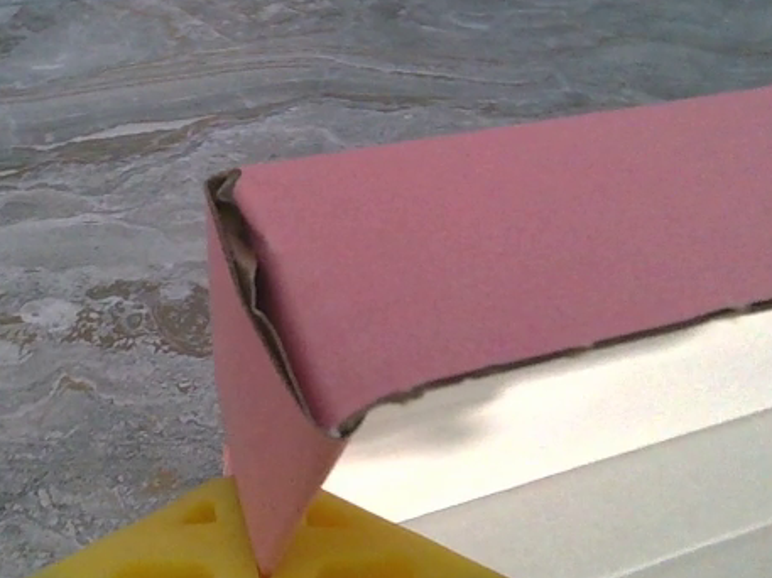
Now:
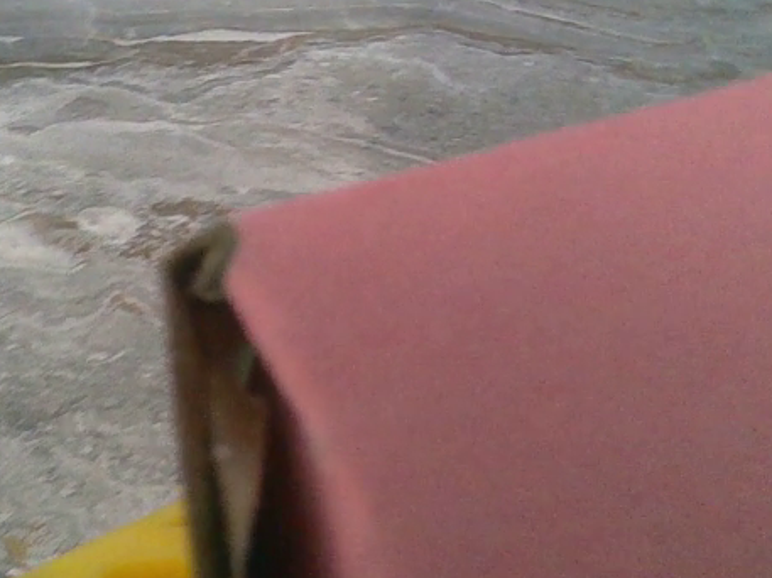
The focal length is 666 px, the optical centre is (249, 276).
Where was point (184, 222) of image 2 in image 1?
[118, 302]
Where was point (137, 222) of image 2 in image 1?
[76, 308]
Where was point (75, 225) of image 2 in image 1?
[19, 319]
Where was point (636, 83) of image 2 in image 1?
[503, 121]
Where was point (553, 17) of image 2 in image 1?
[425, 73]
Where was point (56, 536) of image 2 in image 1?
out of view
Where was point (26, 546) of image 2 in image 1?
out of view
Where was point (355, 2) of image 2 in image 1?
[249, 83]
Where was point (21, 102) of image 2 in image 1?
out of view
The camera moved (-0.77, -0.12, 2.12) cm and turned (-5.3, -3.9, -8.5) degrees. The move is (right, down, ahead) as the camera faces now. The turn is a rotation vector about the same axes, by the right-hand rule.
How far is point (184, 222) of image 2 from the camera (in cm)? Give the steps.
In image 1: (118, 302)
Lens distortion: small
Corrected for the turn = (118, 302) rotated by (5.3, 3.9, 8.5) degrees = (166, 224)
Disparity in x = 166 - 184 = -18 px
Pixels from centre = 166 - 249 = -83 px
Depth = (focal length * move right - pixels from centre * move ahead) / disparity = (666 * (-0.77) - (-83) * 2.12) / (-18) = (-512.82 - (-175.96)) / (-18) = -336.86 / (-18) = 18.7 cm
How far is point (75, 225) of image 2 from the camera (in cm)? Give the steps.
In image 1: (19, 319)
Lens distortion: small
Corrected for the turn = (19, 319) rotated by (5.3, 3.9, 8.5) degrees = (69, 227)
Disparity in x = 69 - 75 = -6 px, too small to triangulate
Depth: about 18.5 cm
